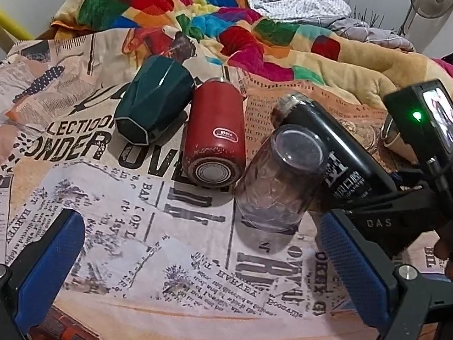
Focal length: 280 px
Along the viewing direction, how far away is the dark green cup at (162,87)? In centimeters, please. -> I'd estimate 29.2 centimeters.
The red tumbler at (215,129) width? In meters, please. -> Close to 0.055 meters.
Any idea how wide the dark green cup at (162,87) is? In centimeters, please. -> About 6.2 centimeters.
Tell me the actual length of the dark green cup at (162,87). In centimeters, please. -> It's about 10.1 centimeters long.
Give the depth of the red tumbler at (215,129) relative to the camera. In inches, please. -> Approximately 10.2 inches.
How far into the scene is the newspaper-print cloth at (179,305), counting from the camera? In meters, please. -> The depth is 0.195 meters.
